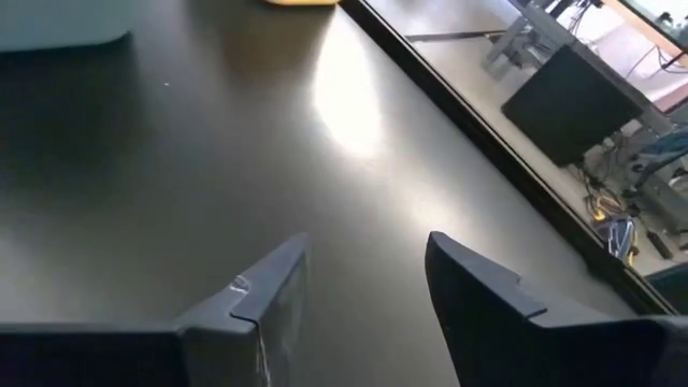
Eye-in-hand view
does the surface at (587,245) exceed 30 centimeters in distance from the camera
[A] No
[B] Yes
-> [B] Yes
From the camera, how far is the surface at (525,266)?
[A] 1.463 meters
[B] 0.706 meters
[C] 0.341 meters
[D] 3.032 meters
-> [C] 0.341 meters
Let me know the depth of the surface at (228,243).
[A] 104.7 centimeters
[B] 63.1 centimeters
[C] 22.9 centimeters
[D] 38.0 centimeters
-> [C] 22.9 centimeters
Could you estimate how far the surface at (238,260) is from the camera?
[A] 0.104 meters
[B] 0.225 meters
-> [B] 0.225 meters
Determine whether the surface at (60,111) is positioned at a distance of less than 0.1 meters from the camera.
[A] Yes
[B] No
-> [B] No
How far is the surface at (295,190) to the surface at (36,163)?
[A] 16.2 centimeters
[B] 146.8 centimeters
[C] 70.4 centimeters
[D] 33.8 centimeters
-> [A] 16.2 centimeters
